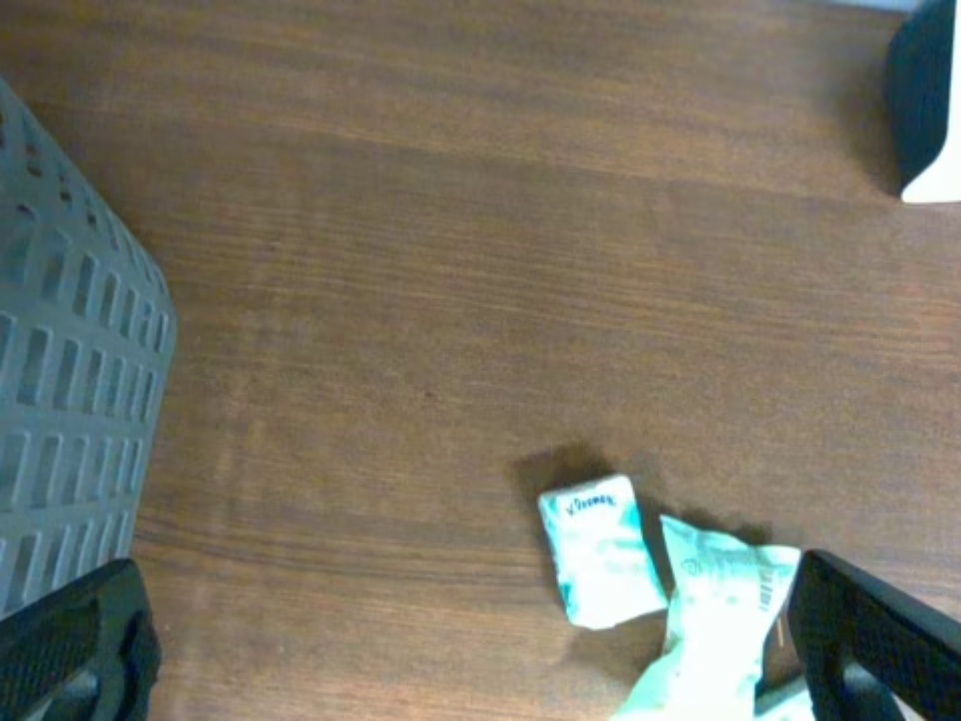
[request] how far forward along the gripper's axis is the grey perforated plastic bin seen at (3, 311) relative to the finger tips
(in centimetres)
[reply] 12.7 cm
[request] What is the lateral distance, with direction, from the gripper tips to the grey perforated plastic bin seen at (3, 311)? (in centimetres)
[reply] 15.6 cm left
